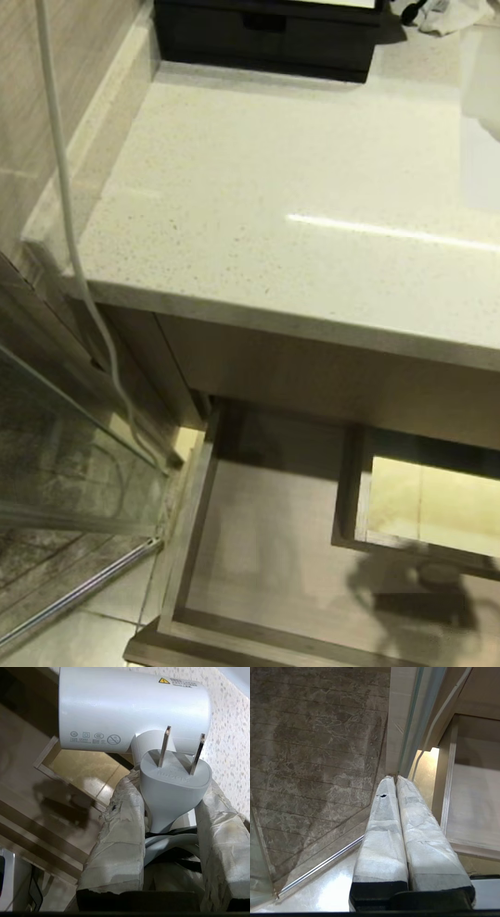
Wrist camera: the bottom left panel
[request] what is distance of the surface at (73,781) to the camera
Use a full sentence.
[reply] The surface at (73,781) has a depth from the camera of 79.5 cm.
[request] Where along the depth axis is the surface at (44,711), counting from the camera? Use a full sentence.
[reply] The surface at (44,711) lies at roughly 73.9 cm from the camera.
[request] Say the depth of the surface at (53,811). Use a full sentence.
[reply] The distance from the camera to the surface at (53,811) is 74.5 cm.
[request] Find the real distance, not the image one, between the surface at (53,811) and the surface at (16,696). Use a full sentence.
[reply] The distance of the surface at (53,811) from the surface at (16,696) is about 35.6 cm.
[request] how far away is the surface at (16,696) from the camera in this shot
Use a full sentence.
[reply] The photo places the surface at (16,696) at a depth of 72.6 cm.
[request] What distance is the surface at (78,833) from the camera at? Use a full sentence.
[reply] The camera sees the surface at (78,833) at a depth of 75.7 cm.
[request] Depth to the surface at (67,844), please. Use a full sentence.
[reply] The distance from the camera to the surface at (67,844) is 75.3 cm.
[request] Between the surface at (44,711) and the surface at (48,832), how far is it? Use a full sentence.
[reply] The distance separating the surface at (48,832) and the surface at (44,711) is roughly 37.0 cm.
